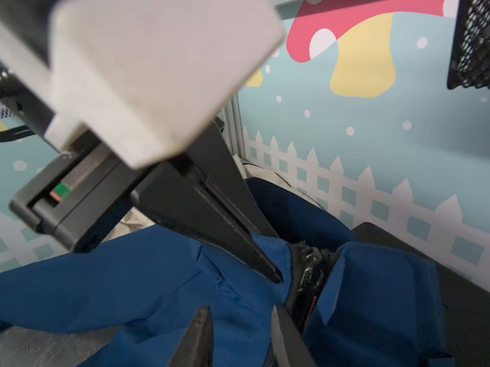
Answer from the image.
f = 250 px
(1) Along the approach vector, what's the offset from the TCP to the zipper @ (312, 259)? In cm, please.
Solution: roughly 2.2cm
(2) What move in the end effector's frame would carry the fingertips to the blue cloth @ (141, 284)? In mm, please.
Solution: left by 151mm, down by 198mm and forward by 199mm
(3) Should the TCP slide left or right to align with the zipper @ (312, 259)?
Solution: right
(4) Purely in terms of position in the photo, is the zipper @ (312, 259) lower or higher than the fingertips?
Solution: higher
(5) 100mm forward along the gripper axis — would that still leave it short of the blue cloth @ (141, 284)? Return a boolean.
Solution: true
